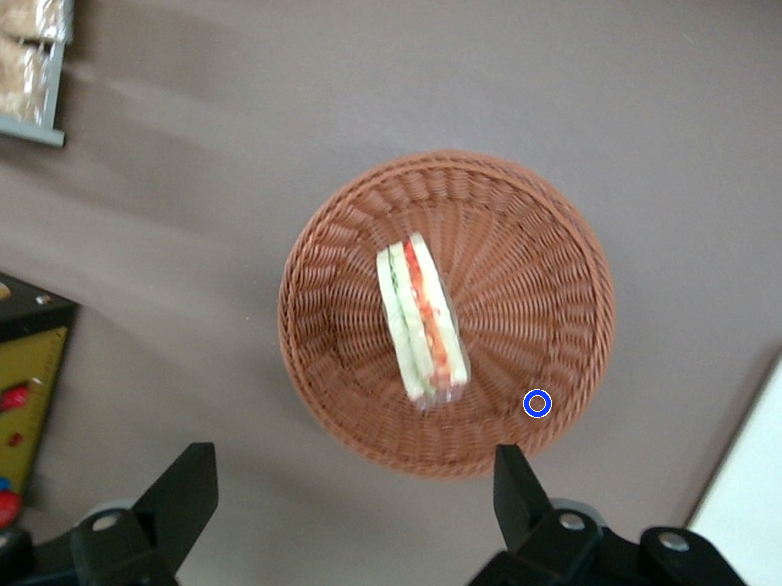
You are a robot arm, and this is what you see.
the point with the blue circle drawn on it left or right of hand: right
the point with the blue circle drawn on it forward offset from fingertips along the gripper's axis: 10.5 inches
